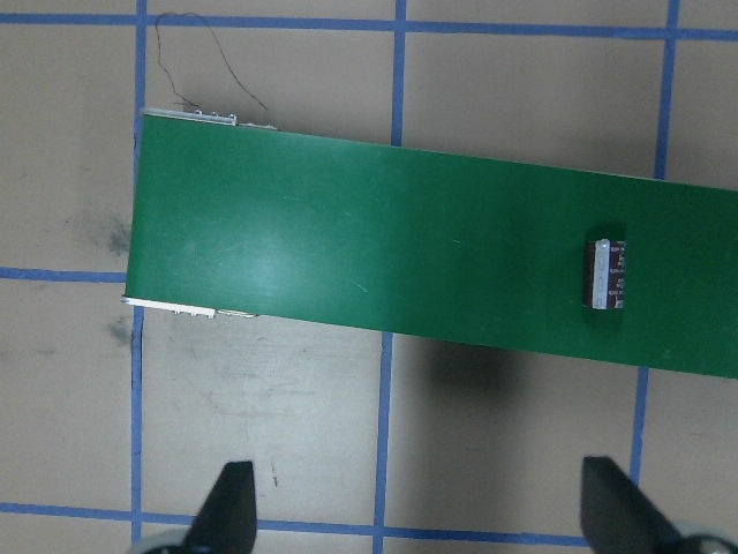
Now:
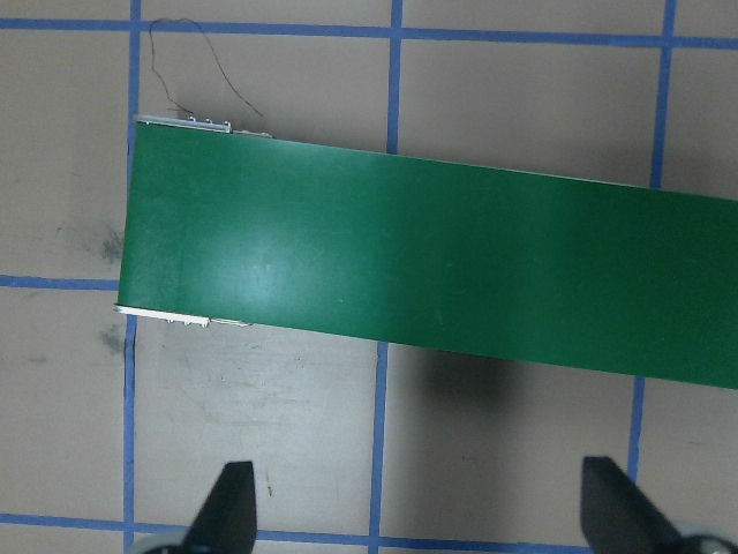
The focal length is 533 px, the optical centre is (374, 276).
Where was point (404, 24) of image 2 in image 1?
[408, 17]
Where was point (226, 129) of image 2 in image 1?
[232, 122]
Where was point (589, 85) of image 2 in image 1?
[593, 78]
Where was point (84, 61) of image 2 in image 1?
[91, 55]
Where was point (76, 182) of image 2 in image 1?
[83, 176]
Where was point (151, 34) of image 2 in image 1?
[157, 28]
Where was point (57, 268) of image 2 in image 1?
[64, 261]
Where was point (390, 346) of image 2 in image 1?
[394, 338]
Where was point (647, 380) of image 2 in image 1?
[650, 370]
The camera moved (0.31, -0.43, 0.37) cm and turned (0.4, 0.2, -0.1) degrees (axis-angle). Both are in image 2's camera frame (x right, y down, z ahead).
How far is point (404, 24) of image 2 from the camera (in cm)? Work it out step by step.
In image 1: (408, 17)
Lens distortion: small
Without the rotation = (408, 17) rotated by (-0.4, -0.2, 0.1) degrees = (406, 22)
Disparity in x = 406 - 404 = 2 px, too small to triangulate
Depth by eye: about 48.7 cm
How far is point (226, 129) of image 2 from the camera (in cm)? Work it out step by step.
In image 1: (232, 122)
Lens distortion: small
Without the rotation = (232, 122) rotated by (-0.4, -0.2, 0.1) degrees = (231, 126)
Disparity in x = 231 - 226 = 5 px, too small to triangulate
Depth by eye: about 42.7 cm
